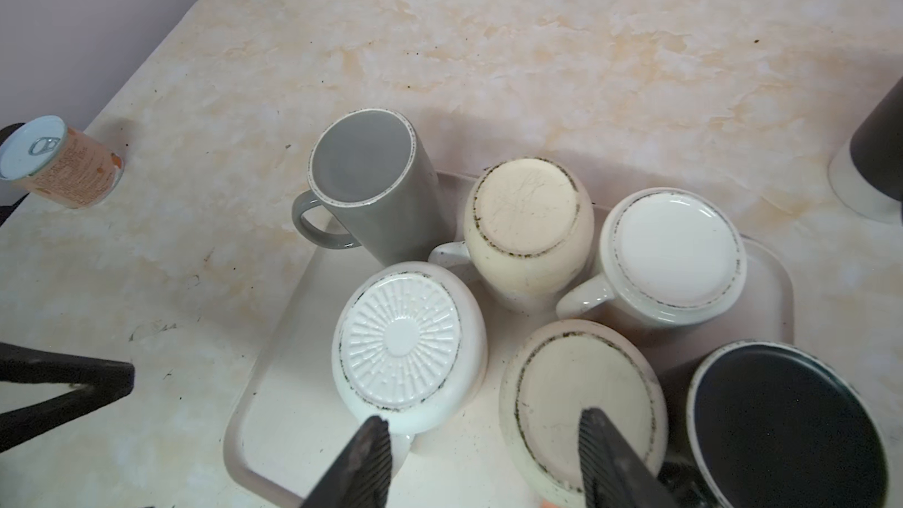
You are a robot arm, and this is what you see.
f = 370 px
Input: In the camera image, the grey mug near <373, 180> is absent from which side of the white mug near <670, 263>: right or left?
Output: Right
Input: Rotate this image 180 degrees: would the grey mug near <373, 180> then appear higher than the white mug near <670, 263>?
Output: No
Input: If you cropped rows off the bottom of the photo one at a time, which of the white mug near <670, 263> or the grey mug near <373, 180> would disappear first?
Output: The white mug
